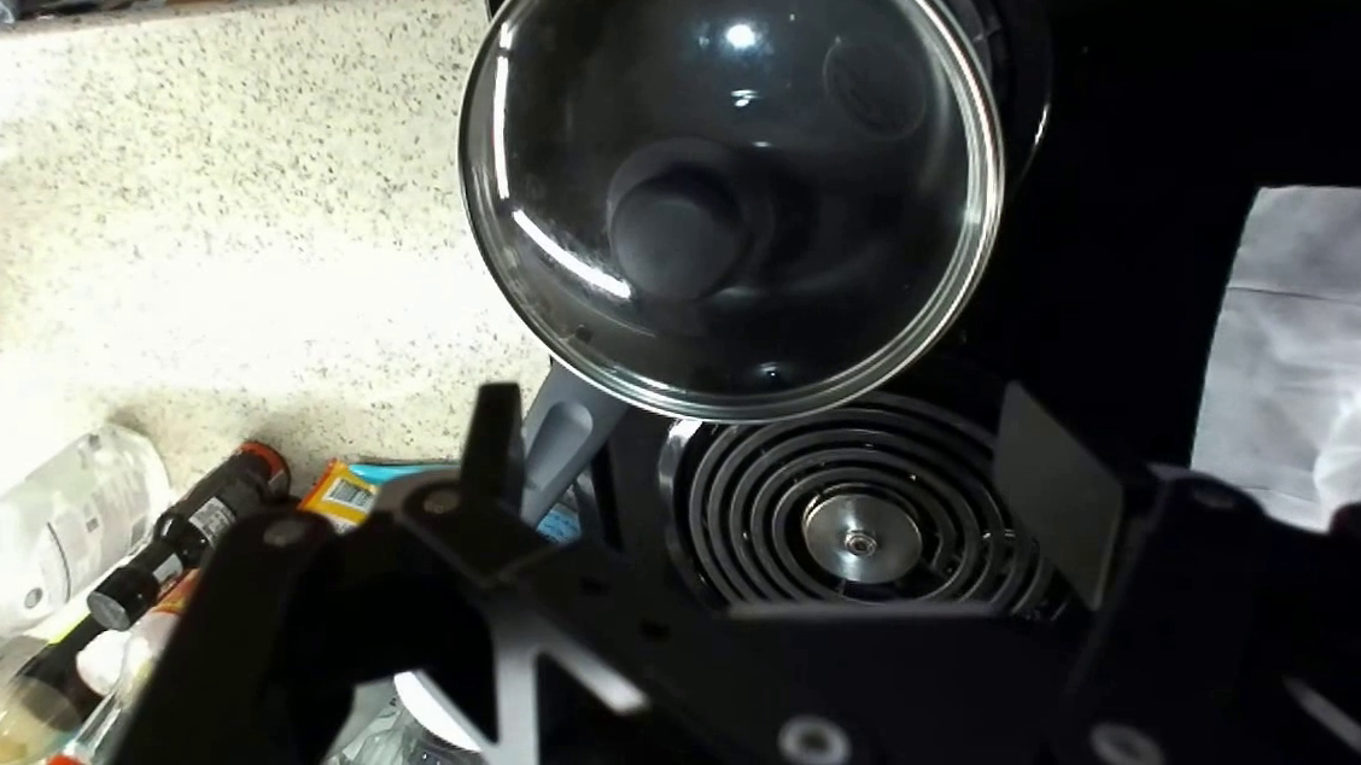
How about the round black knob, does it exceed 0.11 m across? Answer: no
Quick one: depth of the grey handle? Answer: about 0.406 m
